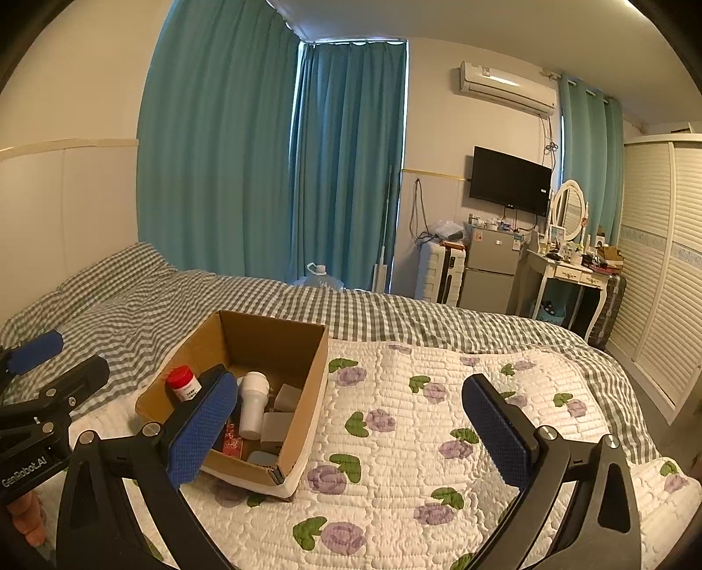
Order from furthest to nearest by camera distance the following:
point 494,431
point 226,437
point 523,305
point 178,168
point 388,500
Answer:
1. point 523,305
2. point 178,168
3. point 226,437
4. point 388,500
5. point 494,431

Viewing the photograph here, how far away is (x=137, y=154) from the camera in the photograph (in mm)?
680

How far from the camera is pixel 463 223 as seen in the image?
6.327 feet

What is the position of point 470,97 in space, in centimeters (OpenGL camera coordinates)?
(100.4, 166.0, -166.1)

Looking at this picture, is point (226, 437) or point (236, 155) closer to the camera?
point (226, 437)

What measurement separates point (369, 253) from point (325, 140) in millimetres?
1079

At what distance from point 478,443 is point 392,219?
206.2 centimetres

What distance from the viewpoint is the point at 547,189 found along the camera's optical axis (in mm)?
1698

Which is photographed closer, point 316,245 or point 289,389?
point 289,389

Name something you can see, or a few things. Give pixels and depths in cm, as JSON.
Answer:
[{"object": "red-capped bottle", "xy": [183, 384], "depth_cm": 27.0}]

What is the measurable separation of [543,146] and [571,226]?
740 mm

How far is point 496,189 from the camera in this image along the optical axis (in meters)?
1.821

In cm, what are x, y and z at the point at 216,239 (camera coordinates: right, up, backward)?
(-74.4, 30.6, -134.4)

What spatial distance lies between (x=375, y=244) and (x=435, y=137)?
1.070 metres

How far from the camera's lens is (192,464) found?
64 millimetres

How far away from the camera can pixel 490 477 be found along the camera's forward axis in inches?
9.86

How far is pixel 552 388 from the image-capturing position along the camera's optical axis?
0.339 metres

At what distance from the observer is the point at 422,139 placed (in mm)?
1900
